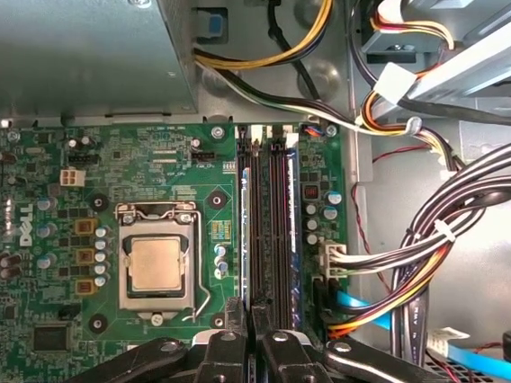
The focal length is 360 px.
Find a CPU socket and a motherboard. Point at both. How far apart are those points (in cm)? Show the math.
CPU socket: at (159, 232), depth ≈ 22.1 cm
Motherboard: at (107, 248), depth ≈ 22.3 cm
Difference across the image ≈ 3.5 cm
Depth difference = 22.3 - 22.1 = 0.2 cm
Straight-line distance = sqrt(difference across the image^2 + depth difference^2) = sqrt(3.5^2 + 0.2^2) = 3.5 cm
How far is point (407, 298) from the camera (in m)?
0.172
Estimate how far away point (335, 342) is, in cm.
10.6
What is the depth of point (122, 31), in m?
0.122
